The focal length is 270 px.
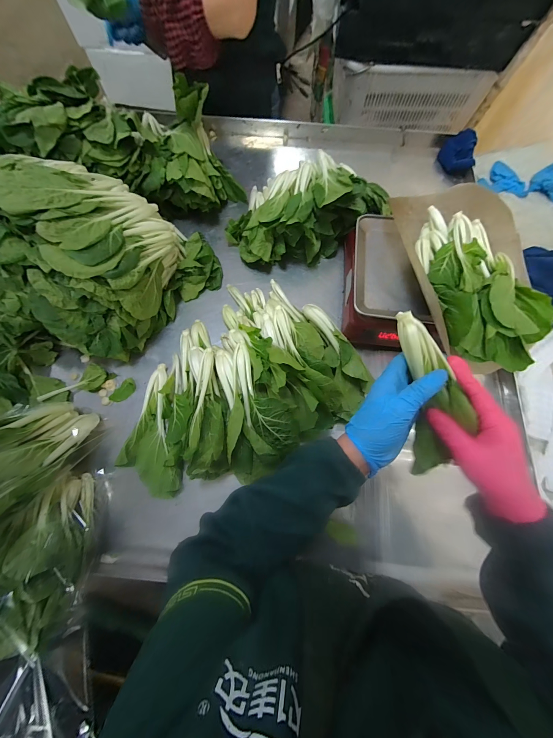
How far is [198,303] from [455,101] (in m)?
1.265

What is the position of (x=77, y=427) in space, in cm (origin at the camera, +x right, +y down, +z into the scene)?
(-36.9, 10.9, 50.0)

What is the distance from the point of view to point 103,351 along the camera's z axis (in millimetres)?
544

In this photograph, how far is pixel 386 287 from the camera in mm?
538

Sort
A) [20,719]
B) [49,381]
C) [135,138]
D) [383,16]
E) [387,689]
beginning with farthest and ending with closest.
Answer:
1. [383,16]
2. [135,138]
3. [49,381]
4. [20,719]
5. [387,689]

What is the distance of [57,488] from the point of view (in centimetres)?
45.8

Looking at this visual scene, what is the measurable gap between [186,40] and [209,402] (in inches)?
33.06

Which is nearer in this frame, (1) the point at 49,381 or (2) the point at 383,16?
(1) the point at 49,381

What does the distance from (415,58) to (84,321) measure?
1306 millimetres

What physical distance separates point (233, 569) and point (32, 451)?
38.5cm

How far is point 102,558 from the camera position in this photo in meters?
0.468

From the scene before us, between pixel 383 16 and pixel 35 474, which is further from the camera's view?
pixel 383 16

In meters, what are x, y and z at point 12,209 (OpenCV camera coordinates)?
(-0.445, -0.268, 0.455)

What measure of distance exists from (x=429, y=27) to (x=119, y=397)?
1388 mm

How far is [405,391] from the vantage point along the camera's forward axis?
0.271 metres

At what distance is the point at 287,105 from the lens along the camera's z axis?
1924mm

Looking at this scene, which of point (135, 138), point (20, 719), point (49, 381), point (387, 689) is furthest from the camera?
point (135, 138)

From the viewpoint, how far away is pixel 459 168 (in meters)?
0.744

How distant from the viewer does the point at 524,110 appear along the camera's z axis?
3.015ft

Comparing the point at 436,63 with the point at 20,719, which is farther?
the point at 436,63

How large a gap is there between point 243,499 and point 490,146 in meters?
1.518

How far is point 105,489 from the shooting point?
20.32 inches

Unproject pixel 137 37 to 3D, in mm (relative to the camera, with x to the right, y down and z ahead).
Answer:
(-388, -925, 752)
